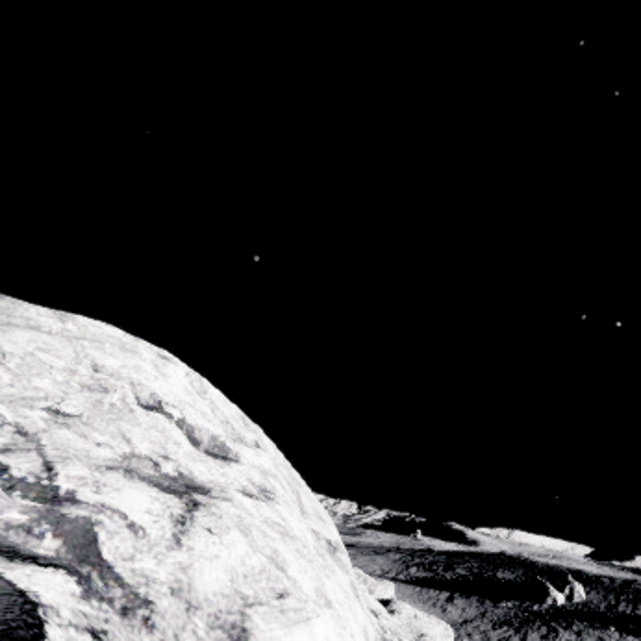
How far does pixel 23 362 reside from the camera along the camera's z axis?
5.30 meters

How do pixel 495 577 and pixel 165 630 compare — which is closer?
pixel 165 630

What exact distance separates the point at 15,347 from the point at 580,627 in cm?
6255

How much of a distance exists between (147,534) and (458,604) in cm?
6338

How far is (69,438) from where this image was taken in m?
4.72

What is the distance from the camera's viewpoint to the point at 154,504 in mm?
4468

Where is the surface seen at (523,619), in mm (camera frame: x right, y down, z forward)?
(19695, 29339, 55326)

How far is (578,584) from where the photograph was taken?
62.1m

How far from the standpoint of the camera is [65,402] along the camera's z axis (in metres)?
5.19

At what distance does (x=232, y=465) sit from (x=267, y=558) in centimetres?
163

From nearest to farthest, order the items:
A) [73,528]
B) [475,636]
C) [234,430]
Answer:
[73,528]
[234,430]
[475,636]

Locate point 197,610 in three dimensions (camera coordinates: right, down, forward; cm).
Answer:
(-81, 194, 385)

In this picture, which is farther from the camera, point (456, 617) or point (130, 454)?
point (456, 617)

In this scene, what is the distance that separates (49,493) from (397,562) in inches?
3125

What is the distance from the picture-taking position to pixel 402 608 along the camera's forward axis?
54.2 feet

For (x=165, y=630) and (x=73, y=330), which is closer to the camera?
(x=165, y=630)

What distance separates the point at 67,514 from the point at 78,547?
26 centimetres

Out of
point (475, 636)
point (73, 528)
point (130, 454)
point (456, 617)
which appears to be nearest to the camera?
point (73, 528)

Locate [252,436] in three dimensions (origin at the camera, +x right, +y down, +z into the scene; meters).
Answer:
(-0.85, 1.54, 7.55)

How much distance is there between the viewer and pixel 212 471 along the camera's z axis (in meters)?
5.82

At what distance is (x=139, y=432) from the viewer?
5451 millimetres

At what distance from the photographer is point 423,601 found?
59136mm

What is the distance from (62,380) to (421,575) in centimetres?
7253
